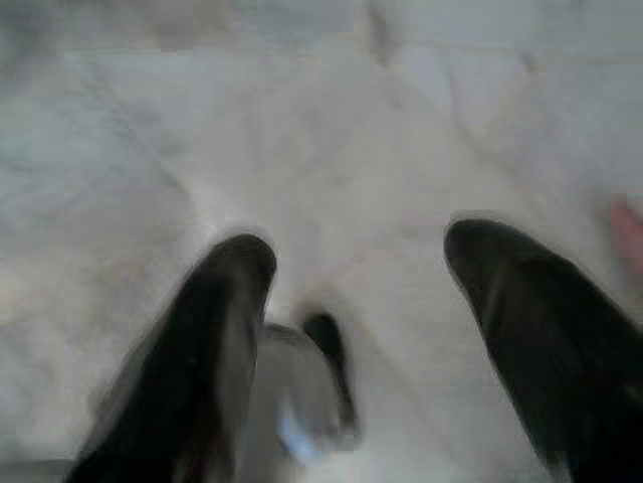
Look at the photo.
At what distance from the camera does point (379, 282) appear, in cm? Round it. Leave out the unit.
65
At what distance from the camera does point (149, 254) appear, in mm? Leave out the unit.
677
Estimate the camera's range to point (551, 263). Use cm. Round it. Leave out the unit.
7
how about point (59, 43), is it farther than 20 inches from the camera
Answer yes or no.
yes
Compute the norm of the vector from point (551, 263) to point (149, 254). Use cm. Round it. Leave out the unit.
69
